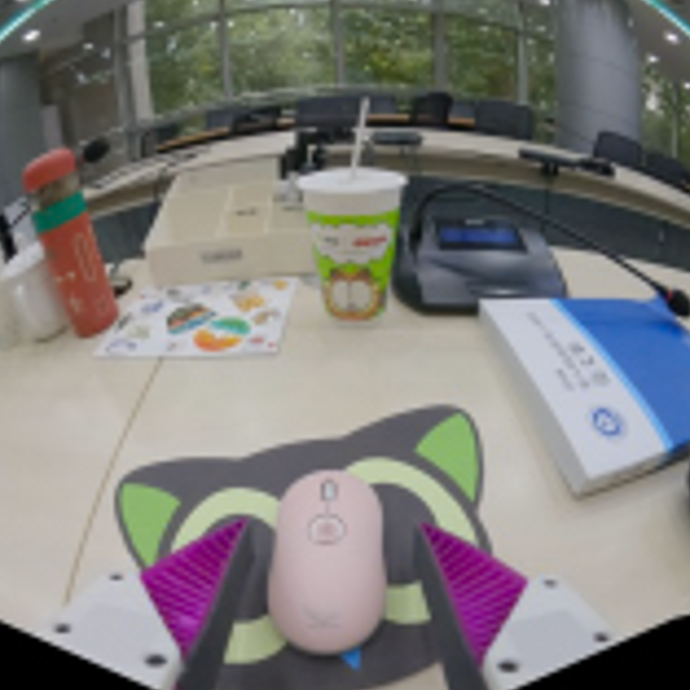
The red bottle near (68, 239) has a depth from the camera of 0.314 m.
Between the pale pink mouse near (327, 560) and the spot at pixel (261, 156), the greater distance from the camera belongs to the spot at pixel (261, 156).
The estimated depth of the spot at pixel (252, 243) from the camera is 0.426 m.
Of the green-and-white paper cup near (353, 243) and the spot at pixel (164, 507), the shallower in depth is the spot at pixel (164, 507).
